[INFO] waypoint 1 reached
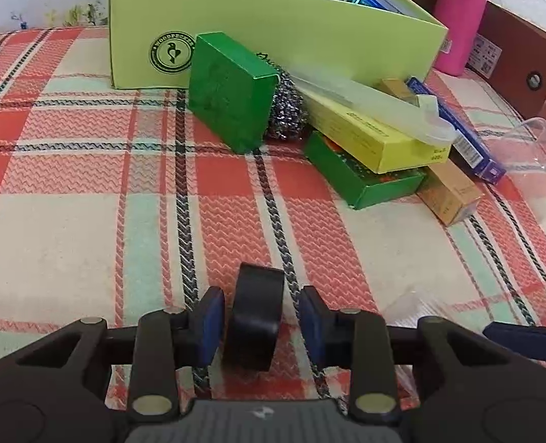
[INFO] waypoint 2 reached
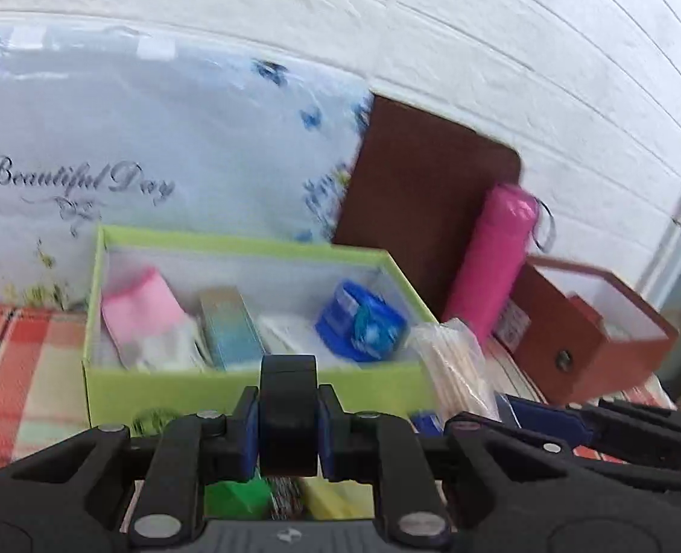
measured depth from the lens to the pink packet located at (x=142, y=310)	36 centimetres
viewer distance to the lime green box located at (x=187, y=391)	26 centimetres
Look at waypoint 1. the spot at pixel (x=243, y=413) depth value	6 centimetres
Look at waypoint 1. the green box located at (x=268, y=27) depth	25 centimetres
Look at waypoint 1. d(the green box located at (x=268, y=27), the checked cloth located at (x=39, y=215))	20 centimetres
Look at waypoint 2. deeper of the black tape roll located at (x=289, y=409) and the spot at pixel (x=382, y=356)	The spot at pixel (x=382, y=356)
